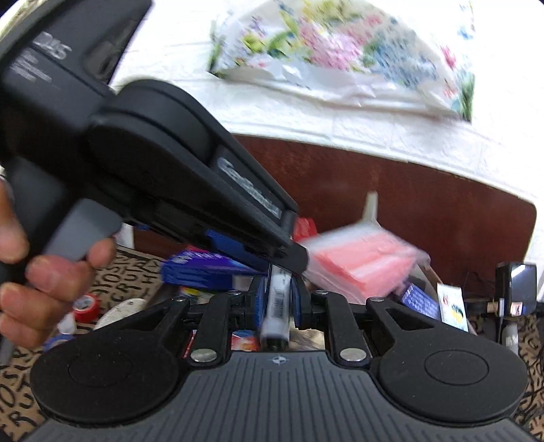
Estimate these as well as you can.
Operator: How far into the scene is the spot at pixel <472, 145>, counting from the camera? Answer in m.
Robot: 0.362 m, roughly.
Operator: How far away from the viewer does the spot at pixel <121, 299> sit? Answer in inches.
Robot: Approximately 12.6 in.
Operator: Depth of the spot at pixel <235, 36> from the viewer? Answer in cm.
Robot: Estimated at 30.4 cm.
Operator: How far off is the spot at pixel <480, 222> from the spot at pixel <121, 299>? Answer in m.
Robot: They're about 0.628 m apart.
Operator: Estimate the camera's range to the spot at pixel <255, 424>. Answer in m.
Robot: Looks like 0.035 m.
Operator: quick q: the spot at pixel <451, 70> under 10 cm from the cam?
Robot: No
